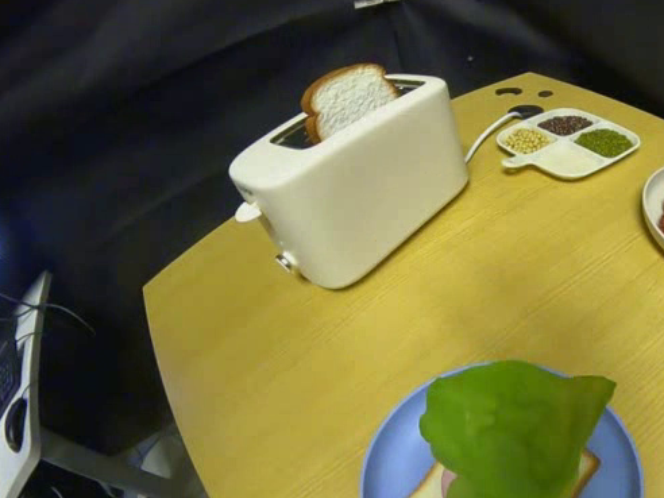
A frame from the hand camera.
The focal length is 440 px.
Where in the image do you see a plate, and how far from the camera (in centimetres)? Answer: column 390, row 481, 27.3 centimeters
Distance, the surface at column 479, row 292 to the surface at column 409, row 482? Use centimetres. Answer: 20.8
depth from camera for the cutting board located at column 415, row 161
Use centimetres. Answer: Not in frame.
